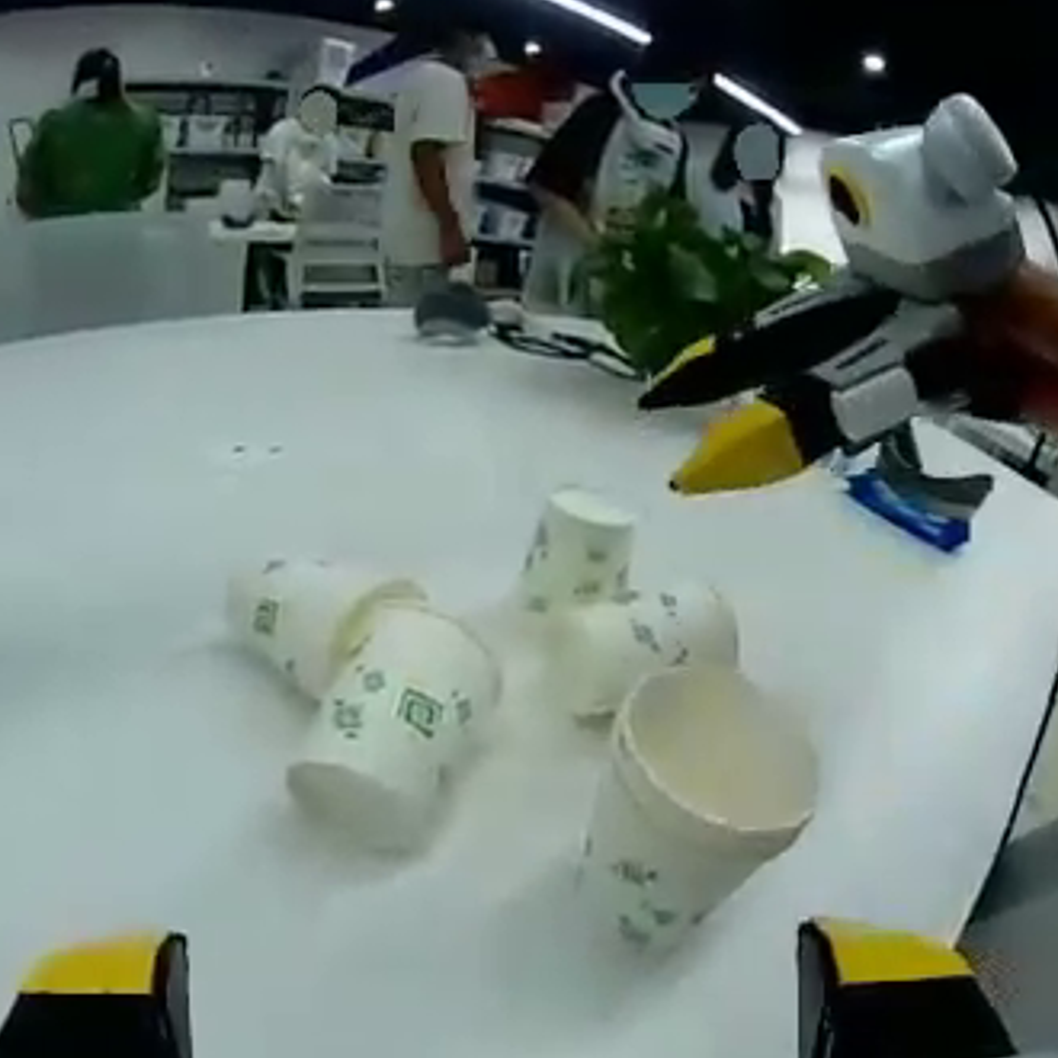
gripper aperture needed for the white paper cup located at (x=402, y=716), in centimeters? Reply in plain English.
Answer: From the image, the width of the white paper cup located at (x=402, y=716) is estimated at 5.8 centimeters.
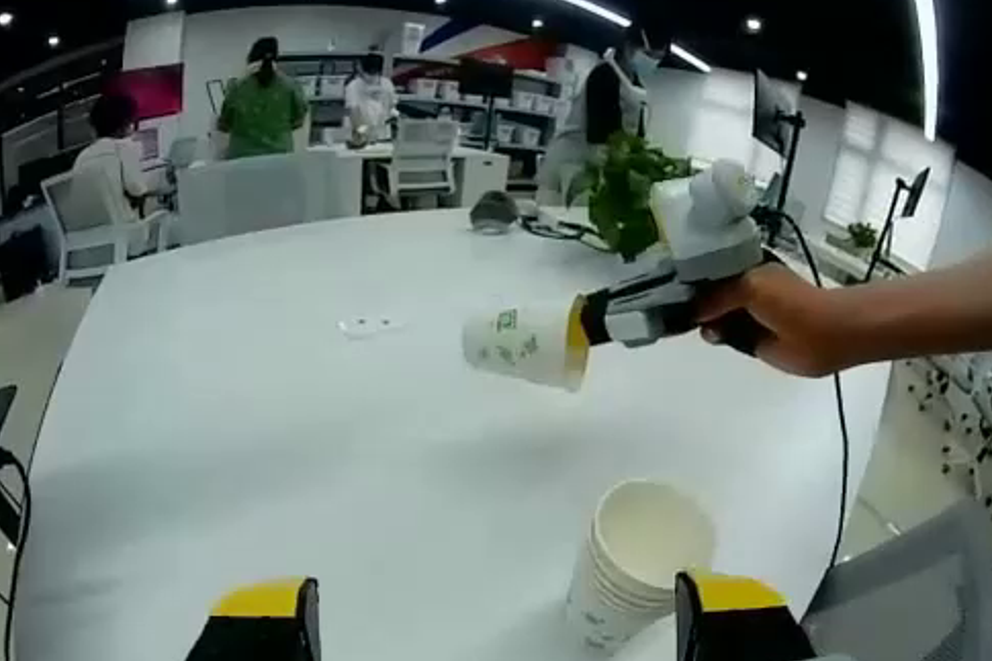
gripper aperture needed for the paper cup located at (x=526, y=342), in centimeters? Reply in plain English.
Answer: From the image, the width of the paper cup located at (x=526, y=342) is estimated at 5.1 centimeters.
